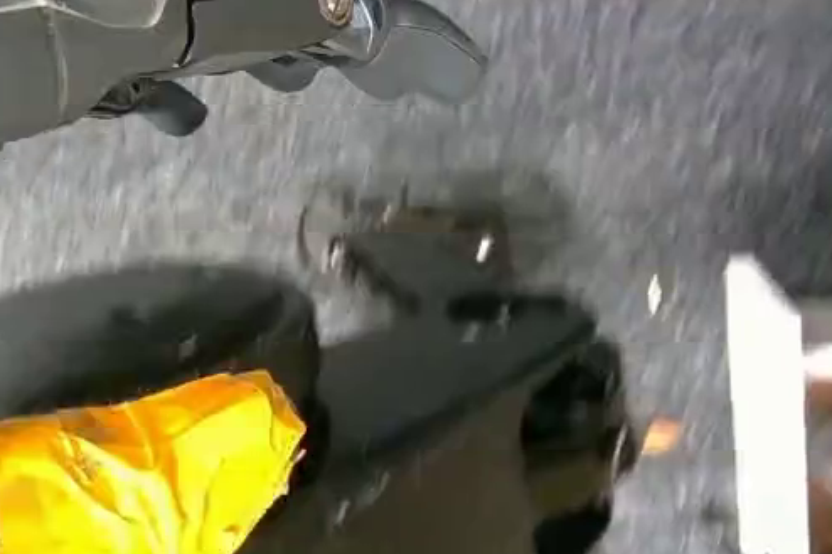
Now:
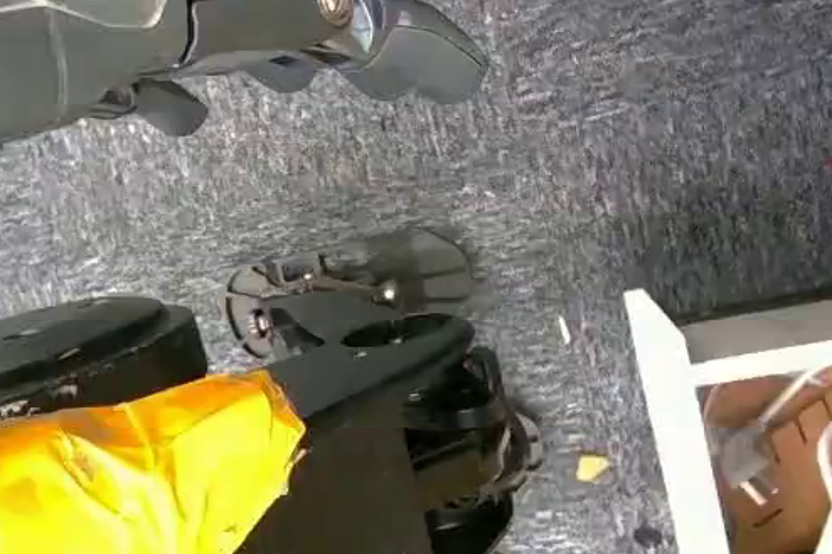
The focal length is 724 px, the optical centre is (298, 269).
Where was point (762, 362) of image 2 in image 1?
out of view
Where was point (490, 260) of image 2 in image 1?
[586, 210]
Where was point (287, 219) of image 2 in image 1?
[368, 148]
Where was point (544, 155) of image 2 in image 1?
[662, 103]
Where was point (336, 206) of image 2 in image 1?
[422, 139]
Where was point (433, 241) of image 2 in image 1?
[526, 185]
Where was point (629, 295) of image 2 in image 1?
[732, 264]
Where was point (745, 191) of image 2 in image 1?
out of view
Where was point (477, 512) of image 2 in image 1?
[580, 511]
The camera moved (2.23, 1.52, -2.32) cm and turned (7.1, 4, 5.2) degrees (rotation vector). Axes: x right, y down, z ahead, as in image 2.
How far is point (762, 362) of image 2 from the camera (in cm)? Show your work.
Same point in image 1: out of view, so can't triangulate
Depth ≈ 45.7 cm
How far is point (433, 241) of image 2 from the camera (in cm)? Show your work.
Same point in image 1: (526, 185)
Lens distortion: small
Without the rotation = (526, 185) rotated by (-7.1, -4, -5.2) degrees = (466, 258)
Parallax in x = 466 − 433 = 33 px
Pixels from centre = 466 − 298 = 168 px
Depth = (focal length × move right − pixels from centre × move ahead) ÷ parallax = (724 × 2.23 − 168 × (-2.32)) ÷ 33 = (1614.52 − (-389.76)) ÷ 33 = 2004.28 ÷ 33 = 60.7 cm
